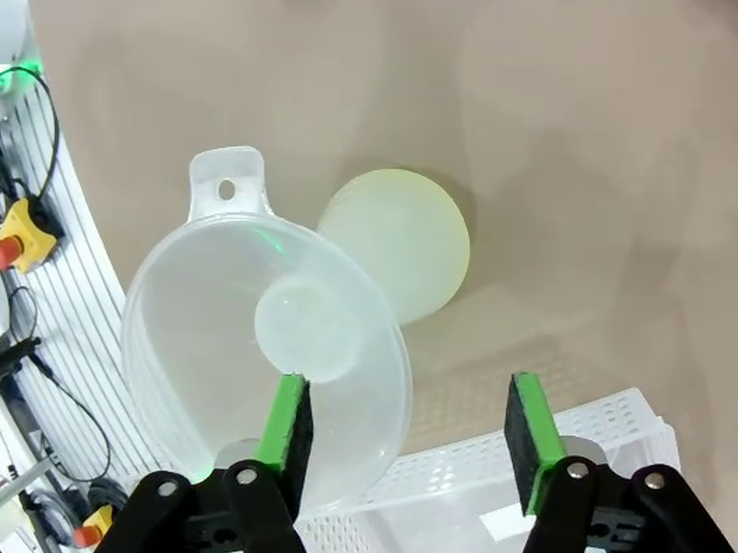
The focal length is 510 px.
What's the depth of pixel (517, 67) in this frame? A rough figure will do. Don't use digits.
Twelve inches.
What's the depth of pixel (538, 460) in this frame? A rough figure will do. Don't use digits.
Four inches.
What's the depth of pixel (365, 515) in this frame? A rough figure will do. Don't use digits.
Seventeen inches.
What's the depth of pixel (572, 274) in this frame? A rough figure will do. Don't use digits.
Thirteen inches.
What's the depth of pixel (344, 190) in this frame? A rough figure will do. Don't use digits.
Fourteen inches.
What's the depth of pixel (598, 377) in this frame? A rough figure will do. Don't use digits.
Thirteen inches.
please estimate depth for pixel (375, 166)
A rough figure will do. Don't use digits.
Thirteen inches.
